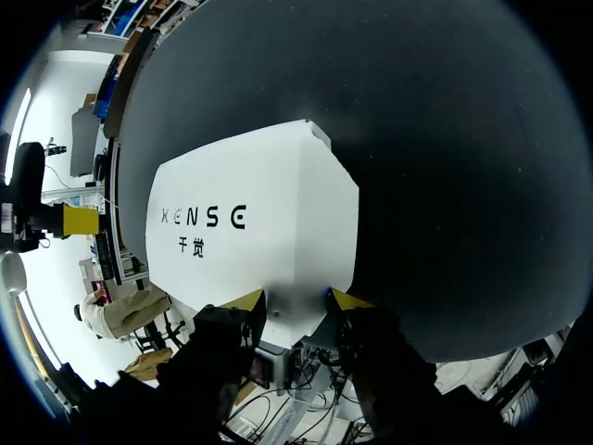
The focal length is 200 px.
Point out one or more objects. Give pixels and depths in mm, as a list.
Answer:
- box (258,222): 113 mm

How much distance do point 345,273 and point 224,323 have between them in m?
0.078

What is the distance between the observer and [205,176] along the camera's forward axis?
137 mm

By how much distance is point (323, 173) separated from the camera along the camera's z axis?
0.352 feet

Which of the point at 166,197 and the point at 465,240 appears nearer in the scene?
the point at 465,240

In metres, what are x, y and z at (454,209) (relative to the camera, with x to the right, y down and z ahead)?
(0.106, -0.009, 0.101)

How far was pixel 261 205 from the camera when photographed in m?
0.112

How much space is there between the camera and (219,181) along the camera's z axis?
0.425 ft

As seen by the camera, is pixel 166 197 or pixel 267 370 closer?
pixel 166 197

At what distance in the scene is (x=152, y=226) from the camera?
0.604 feet

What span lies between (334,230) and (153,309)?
7.957ft

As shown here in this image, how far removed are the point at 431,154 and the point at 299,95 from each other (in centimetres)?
11.5

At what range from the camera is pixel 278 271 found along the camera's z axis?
106 millimetres

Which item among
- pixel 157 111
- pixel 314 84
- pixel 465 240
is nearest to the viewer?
pixel 465 240

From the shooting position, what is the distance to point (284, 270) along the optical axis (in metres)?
0.104

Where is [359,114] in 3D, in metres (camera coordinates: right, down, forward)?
(0.045, -0.080, 0.123)

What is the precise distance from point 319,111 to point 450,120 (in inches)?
4.06

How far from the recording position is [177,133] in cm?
22.9
